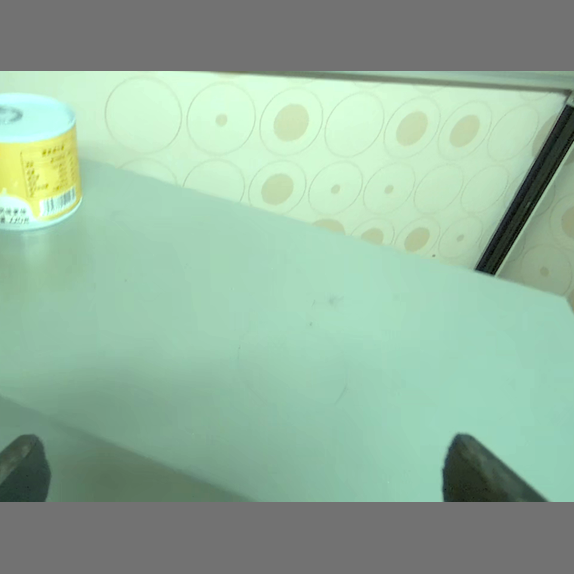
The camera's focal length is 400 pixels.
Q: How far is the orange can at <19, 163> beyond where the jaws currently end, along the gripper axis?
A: about 0.186 m
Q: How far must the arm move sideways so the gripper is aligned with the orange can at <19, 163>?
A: left 0.139 m
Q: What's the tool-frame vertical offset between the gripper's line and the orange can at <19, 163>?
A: up 0.009 m
